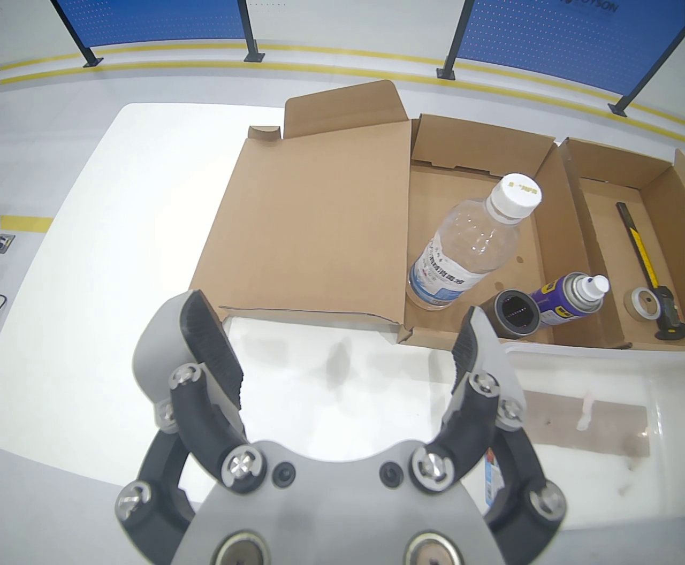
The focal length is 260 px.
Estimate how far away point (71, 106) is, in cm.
166.5
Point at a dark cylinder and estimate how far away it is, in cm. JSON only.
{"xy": [512, 312], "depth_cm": 27.2}
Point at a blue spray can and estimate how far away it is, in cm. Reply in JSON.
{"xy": [576, 295], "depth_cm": 23.3}
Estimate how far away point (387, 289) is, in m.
0.273
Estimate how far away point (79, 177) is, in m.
0.401
